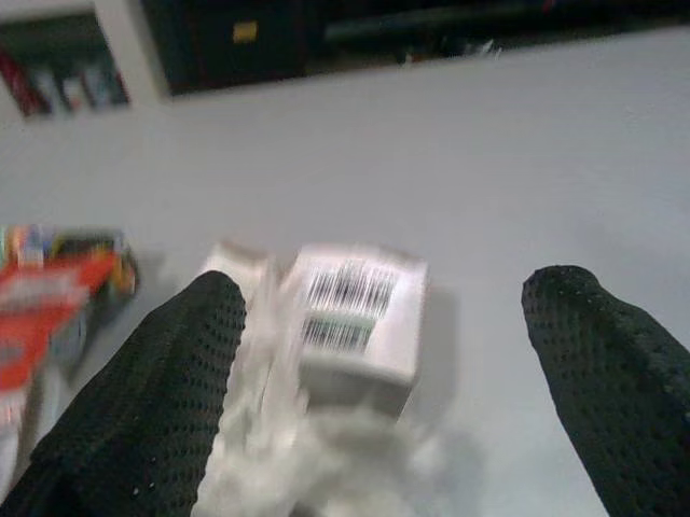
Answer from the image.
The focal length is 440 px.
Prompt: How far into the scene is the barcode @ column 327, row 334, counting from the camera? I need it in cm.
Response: Depth: 15.7 centimetres.

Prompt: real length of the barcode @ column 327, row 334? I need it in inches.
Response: It's about 0.9 inches long.

